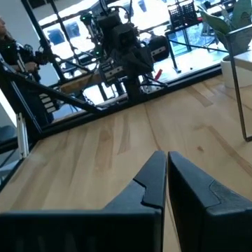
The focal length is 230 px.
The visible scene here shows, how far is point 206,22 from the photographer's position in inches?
21.32

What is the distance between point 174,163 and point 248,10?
558 millimetres

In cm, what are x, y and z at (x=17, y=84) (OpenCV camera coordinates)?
(-33.9, -13.2, 75.9)

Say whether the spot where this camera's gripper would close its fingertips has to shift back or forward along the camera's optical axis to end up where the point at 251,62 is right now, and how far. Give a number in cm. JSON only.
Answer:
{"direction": "forward", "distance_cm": 15.3}

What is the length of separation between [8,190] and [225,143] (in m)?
0.459

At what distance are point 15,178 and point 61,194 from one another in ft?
0.651

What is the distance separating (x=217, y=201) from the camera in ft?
0.198

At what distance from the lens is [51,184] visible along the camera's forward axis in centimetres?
47.0

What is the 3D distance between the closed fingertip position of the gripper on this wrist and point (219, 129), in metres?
0.345

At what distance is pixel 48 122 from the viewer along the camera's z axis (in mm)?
816

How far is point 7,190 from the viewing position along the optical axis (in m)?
0.520

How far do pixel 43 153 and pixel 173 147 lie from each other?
38.3 centimetres

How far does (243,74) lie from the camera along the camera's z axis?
0.541 meters

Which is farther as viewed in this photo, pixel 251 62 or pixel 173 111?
pixel 173 111

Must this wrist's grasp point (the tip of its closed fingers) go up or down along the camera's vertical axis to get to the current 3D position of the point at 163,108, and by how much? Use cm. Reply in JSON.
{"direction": "up", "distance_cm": 6.4}

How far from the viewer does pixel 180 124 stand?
0.490 m

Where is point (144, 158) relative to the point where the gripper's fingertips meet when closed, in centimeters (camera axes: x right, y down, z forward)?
(1.4, 4.2, 31.8)

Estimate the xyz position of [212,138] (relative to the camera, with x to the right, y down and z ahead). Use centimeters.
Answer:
(15.6, 2.2, 40.0)

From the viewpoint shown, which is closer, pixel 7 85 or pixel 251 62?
pixel 251 62

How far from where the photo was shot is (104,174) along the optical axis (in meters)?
0.431

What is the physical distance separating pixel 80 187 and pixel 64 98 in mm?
421

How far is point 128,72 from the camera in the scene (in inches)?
22.03

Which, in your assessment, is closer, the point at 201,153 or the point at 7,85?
the point at 201,153

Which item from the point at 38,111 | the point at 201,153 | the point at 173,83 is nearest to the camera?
the point at 201,153

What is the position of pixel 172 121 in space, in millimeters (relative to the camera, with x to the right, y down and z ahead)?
(108, -10, 518)

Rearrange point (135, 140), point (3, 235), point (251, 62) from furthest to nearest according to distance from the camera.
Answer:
1. point (135, 140)
2. point (251, 62)
3. point (3, 235)

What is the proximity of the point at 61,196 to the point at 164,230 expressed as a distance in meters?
0.219
